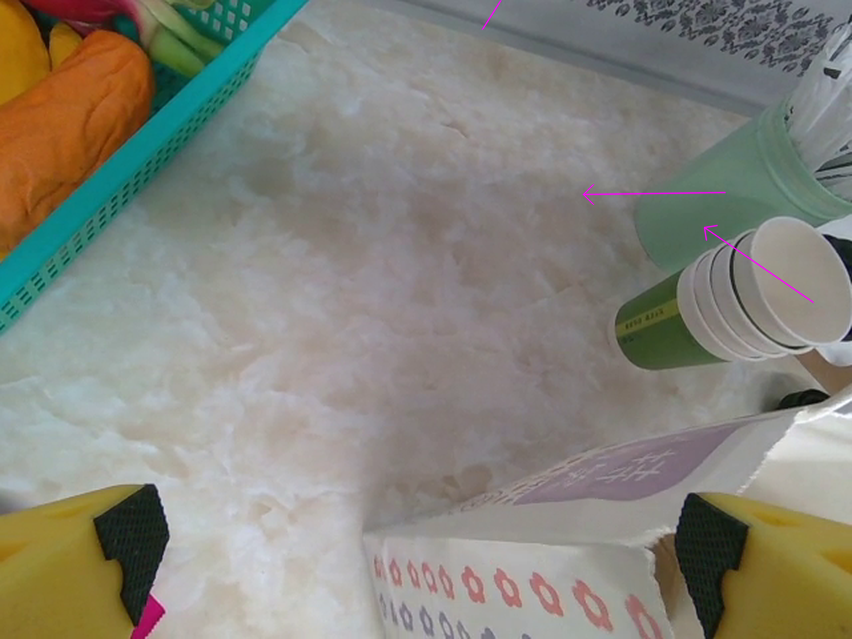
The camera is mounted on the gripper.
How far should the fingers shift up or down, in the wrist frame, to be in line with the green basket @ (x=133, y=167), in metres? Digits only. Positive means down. -0.027
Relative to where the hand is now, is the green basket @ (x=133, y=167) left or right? left
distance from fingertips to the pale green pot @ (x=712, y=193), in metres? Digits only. 0.442
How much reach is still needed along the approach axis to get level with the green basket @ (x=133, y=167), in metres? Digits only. 0.205
